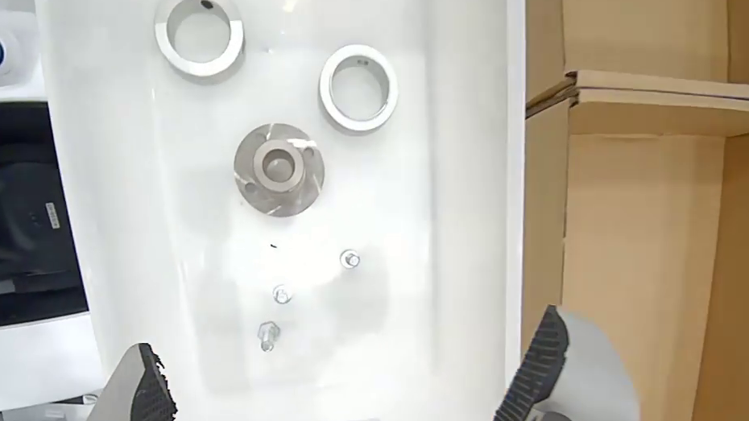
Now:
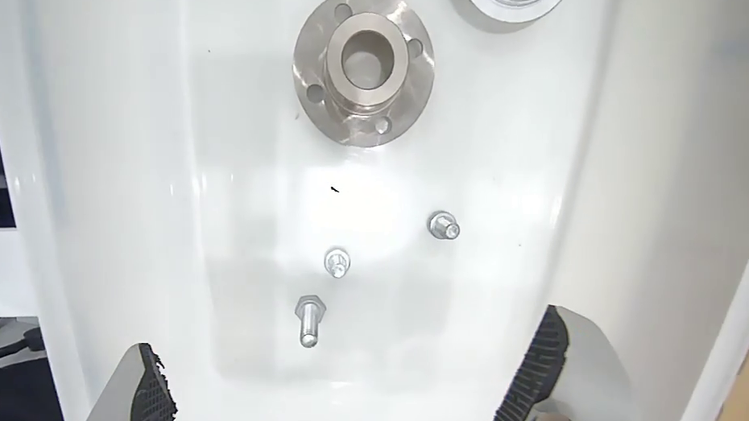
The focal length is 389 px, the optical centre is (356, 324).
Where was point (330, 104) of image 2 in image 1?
[260, 193]
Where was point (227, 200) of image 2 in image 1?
[199, 262]
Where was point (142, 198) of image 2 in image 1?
[141, 269]
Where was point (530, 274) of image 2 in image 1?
[419, 283]
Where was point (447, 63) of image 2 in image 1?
[332, 159]
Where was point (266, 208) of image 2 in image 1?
[227, 264]
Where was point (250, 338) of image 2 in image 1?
[226, 360]
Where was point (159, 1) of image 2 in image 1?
[144, 144]
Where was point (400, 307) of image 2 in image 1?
[332, 320]
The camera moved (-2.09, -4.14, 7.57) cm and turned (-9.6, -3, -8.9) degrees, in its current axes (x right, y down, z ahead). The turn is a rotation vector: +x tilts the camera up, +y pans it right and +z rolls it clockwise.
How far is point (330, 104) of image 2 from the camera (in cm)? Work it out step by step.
Same point in image 1: (260, 193)
Lens distortion: small
Without the rotation = (260, 193) rotated by (9.6, 3, 8.9) degrees = (303, 104)
Disparity in x = 303 - 330 = -27 px
Pixels from centre = 303 - 356 = -53 px
Depth = (focal length × move right - pixels from centre × move ahead) / disparity = (389 × (-2.09) - (-53) × 7.57) / (-27) = (-813.01 - (-401.21)) / (-27) = -411.8 / (-27) = 15.3 cm
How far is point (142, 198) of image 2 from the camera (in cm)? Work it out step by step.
Same point in image 1: (141, 269)
Lens distortion: small
Without the rotation = (141, 269) rotated by (9.6, 3, 8.9) degrees = (174, 171)
Disparity in x = 174 - 142 = 32 px
Pixels from centre = 174 - 356 = -182 px
Depth = (focal length × move right - pixels from centre × move ahead) / disparity = (389 × (-2.09) - (-182) × 7.57) / 32 = (-813.01 - (-1377.74)) / 32 = 564.73 / 32 = 17.6 cm
